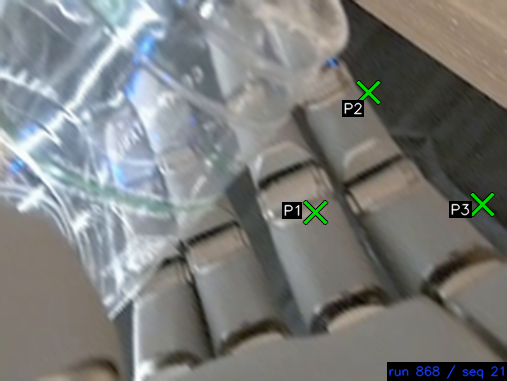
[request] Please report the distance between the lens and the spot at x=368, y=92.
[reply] Approximately 58.0 cm.
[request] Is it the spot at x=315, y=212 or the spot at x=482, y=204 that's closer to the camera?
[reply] The spot at x=315, y=212 is closest.
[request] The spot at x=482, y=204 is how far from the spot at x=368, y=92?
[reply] ~14.1 cm
